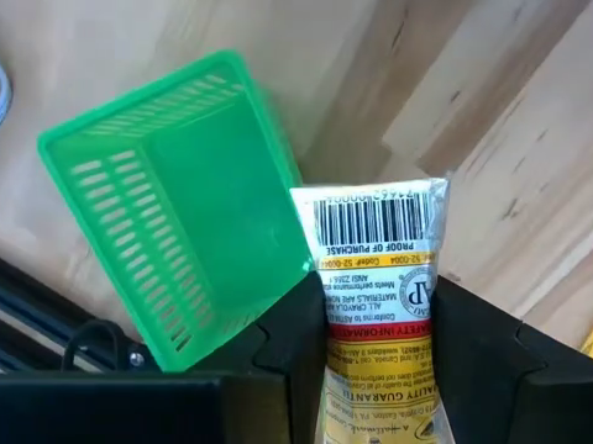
[request] Report the point-to-point distance between the point at (230, 151) and the yellow crayon box at pixel (374, 247).
A. 274 millimetres B. 104 millimetres C. 64 millimetres D. 169 millimetres
[reply] D.
[request] Please report the distance between the lens and the point at (326, 376).
A. 131 millimetres B. 92 millimetres
[reply] B.
[request] What depth does the camera see the point at (240, 371) at?
A. 59 millimetres B. 94 millimetres
[reply] A.
[request] Calculate the distance from the point at (52, 231) to the point at (437, 119).
A. 264 millimetres B. 529 millimetres
[reply] A.
[request] Could you check which is nearer to the camera, the point at (577, 286) or the yellow crayon box at pixel (374, 247)?
A. the yellow crayon box at pixel (374, 247) B. the point at (577, 286)
[reply] A.
[request] How far off is the point at (241, 36) from whoever took this picture?
A. 388 millimetres B. 698 millimetres C. 1256 millimetres D. 216 millimetres
[reply] D.
[request] Give the depth of the point at (437, 119) relative to the camera.
A. 63 millimetres B. 35 millimetres C. 114 millimetres D. 204 millimetres
[reply] D.
[request] If you measured from the camera, would the point at (230, 151) or the point at (52, 231) be closer?
A. the point at (230, 151) B. the point at (52, 231)
[reply] A.
